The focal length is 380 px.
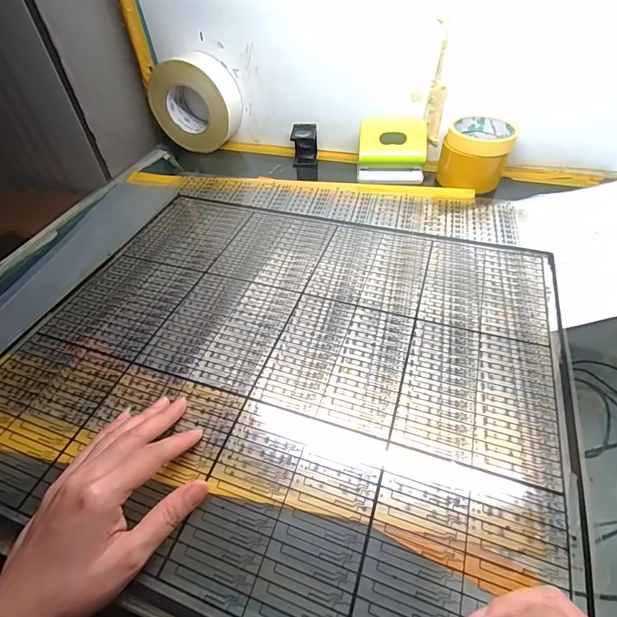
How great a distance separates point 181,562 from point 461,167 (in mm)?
563

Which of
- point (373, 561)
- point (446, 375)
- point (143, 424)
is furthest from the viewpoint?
point (446, 375)

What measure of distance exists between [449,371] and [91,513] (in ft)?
0.939

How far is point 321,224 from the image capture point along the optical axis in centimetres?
50.9

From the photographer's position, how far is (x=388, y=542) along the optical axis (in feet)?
0.818

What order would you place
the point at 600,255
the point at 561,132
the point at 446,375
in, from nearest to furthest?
the point at 446,375 → the point at 600,255 → the point at 561,132

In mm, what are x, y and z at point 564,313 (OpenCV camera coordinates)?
(258, 5, 381)

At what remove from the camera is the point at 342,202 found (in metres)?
0.543

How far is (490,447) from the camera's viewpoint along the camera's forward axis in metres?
0.288

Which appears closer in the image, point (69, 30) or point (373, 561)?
point (373, 561)

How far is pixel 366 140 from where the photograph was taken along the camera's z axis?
0.568 m

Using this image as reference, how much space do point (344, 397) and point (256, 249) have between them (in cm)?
23.7

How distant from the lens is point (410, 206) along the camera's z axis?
1.730ft

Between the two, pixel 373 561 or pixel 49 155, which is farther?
pixel 49 155

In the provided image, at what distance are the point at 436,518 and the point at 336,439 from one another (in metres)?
0.086

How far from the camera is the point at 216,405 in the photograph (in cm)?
32.5

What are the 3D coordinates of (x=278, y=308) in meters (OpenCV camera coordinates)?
(-0.032, 0.000, 0.400)

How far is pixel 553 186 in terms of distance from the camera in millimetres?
566

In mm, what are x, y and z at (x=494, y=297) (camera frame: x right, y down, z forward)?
(197, -11, 400)

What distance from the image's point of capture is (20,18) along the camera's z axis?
0.771 meters

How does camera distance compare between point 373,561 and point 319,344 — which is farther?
point 319,344

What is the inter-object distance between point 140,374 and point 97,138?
2.594 ft

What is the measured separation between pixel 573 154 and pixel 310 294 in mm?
484
